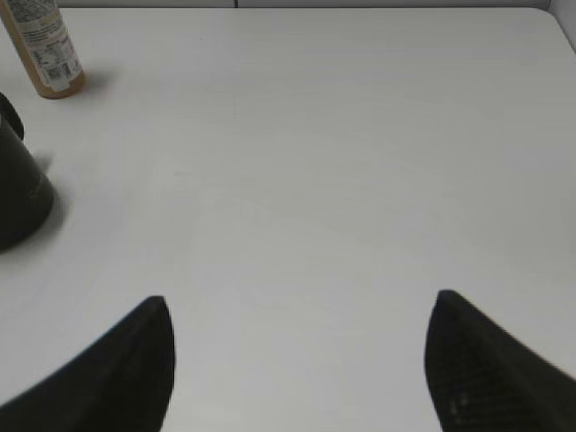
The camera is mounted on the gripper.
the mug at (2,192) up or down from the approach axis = down
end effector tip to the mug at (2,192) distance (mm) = 330
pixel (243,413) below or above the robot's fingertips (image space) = below
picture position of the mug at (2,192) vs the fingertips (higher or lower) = higher
